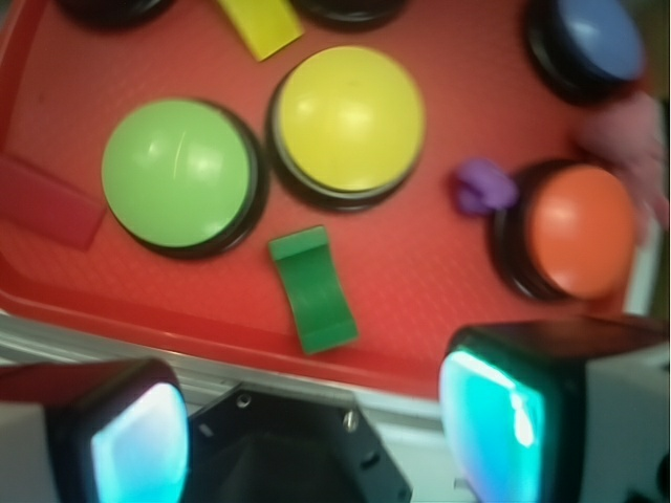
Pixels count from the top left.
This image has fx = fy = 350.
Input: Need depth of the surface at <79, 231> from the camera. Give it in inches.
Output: 7.4
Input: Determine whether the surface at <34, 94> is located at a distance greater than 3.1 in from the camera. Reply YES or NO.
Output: YES
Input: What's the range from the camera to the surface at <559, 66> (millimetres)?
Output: 196
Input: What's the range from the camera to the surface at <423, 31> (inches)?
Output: 7.8
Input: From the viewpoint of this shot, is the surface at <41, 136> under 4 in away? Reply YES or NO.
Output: NO
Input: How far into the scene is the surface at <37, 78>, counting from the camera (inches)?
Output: 7.3
